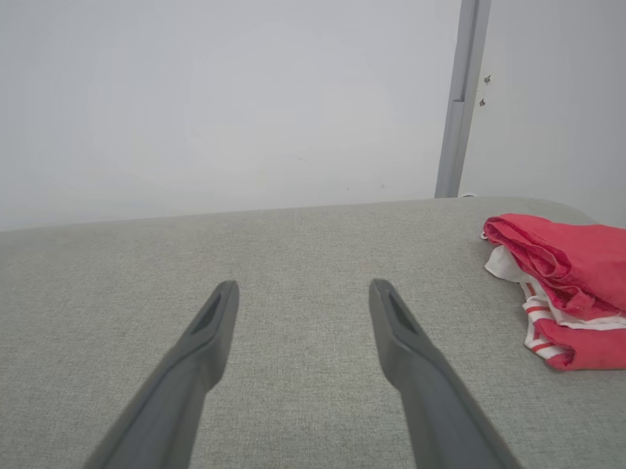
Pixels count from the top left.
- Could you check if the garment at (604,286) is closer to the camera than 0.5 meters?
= yes
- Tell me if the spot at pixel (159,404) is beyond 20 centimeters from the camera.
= no
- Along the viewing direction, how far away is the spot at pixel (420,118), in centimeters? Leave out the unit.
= 59.1
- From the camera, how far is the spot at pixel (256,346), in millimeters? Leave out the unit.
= 241
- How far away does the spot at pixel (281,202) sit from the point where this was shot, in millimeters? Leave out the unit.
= 659
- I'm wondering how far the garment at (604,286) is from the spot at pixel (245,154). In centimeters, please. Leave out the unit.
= 54.2
